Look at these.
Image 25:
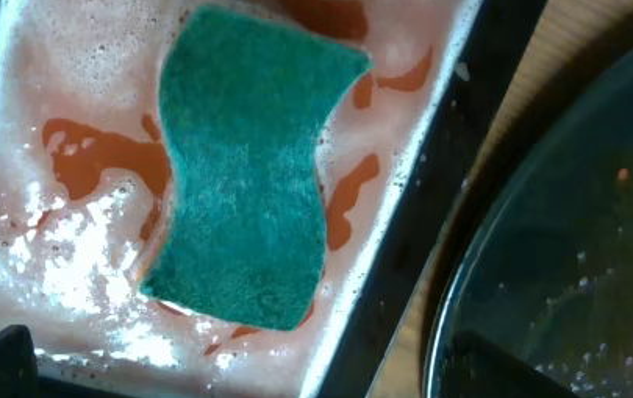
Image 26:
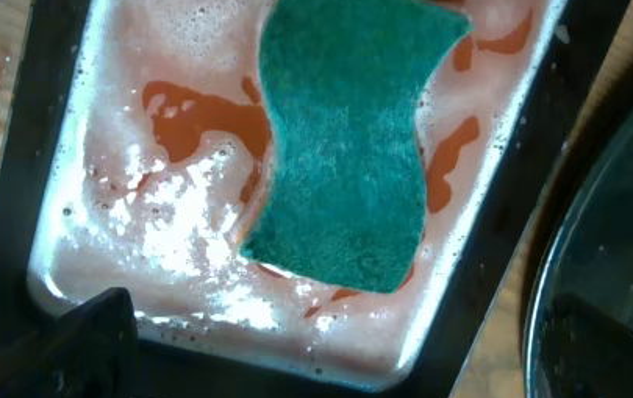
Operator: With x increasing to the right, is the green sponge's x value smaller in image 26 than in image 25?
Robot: no
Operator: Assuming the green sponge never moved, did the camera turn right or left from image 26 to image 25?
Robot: right
